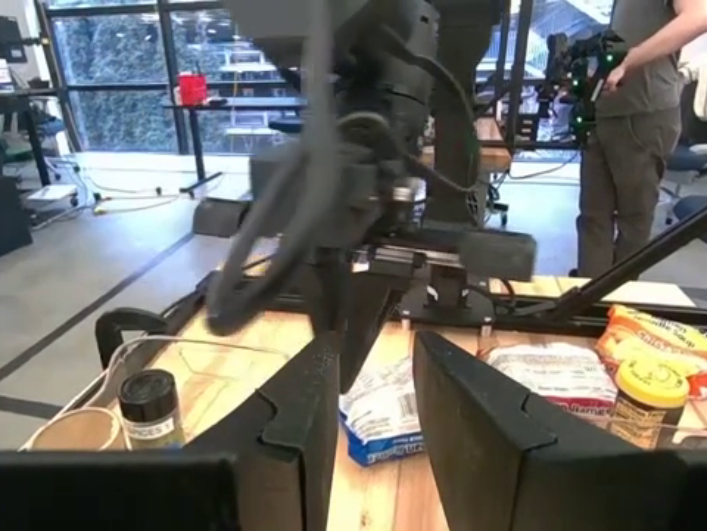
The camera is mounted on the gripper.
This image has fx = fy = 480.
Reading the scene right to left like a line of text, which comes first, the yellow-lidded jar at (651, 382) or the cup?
The yellow-lidded jar
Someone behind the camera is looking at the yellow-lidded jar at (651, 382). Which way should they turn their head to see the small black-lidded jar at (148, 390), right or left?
Left
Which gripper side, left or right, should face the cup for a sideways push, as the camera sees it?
Left
